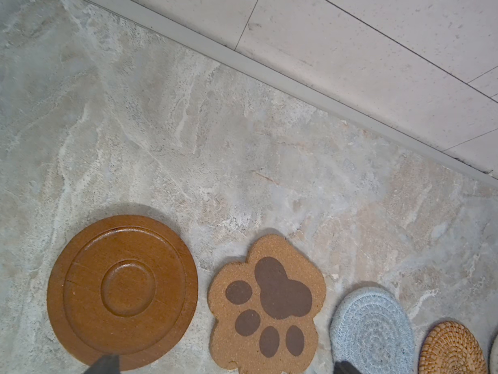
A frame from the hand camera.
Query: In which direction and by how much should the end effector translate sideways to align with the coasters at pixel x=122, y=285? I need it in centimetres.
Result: 8.3 left
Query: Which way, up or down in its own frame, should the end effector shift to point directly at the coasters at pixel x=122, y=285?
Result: down
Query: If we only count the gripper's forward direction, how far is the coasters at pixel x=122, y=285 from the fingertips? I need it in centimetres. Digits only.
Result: 10.3
